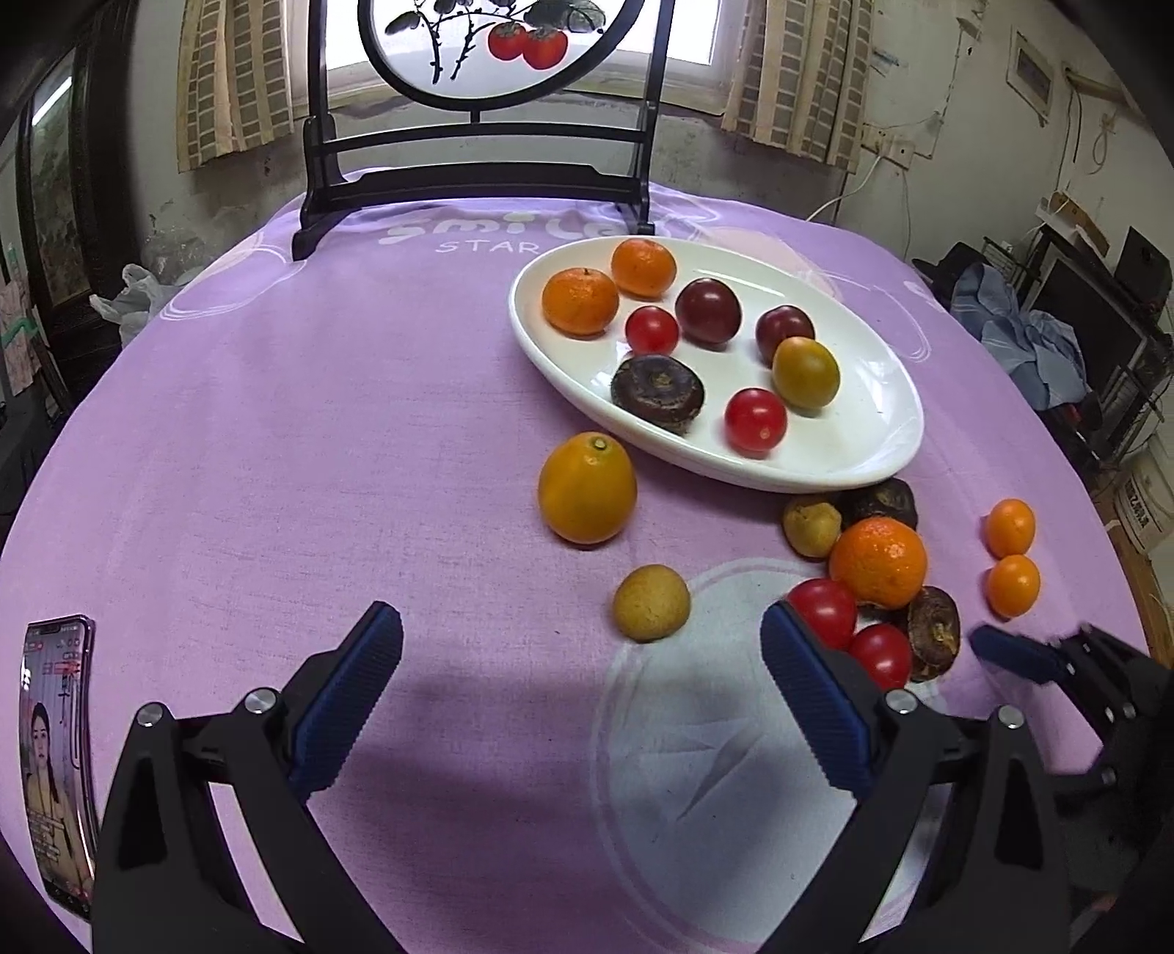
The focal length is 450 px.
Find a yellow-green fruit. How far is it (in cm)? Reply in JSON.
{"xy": [650, 604], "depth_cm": 14.0}
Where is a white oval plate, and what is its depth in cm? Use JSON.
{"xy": [866, 435], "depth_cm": 22.4}
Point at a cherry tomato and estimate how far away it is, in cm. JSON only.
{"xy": [825, 604], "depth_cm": 14.2}
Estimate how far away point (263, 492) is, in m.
0.170
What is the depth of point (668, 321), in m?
0.231
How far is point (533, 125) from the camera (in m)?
0.335
